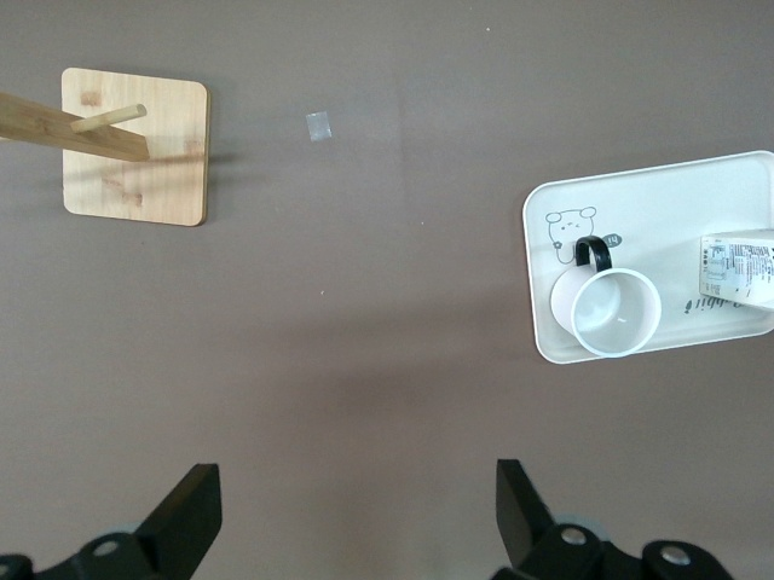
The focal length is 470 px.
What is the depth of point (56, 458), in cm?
59.8
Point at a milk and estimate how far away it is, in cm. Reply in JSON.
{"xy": [735, 270], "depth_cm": 50.7}
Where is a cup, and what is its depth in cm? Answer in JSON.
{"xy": [613, 314], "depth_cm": 56.9}
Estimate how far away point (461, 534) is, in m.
0.62
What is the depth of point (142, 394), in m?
0.58
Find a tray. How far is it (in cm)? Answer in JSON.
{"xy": [658, 199], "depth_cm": 54.5}
